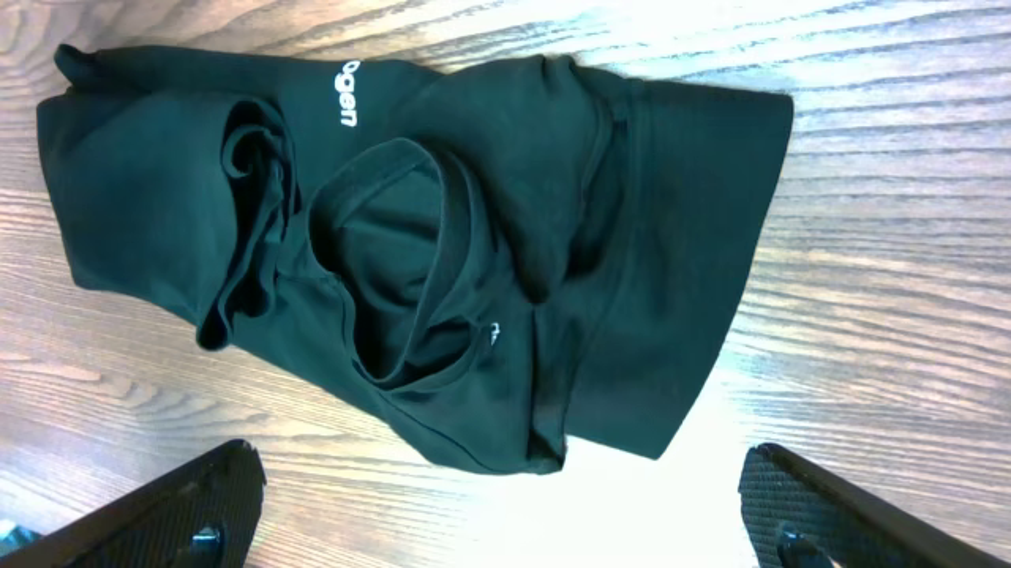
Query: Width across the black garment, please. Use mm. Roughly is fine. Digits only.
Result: 204
